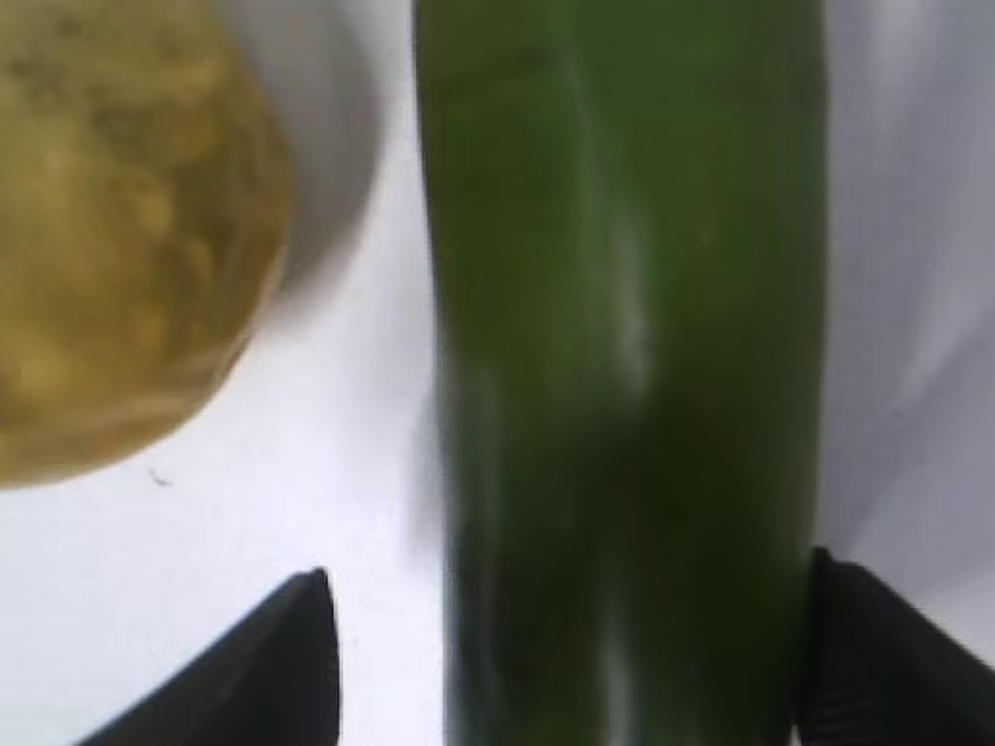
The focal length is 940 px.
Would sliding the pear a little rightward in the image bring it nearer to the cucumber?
yes
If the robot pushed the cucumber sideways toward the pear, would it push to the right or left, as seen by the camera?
left
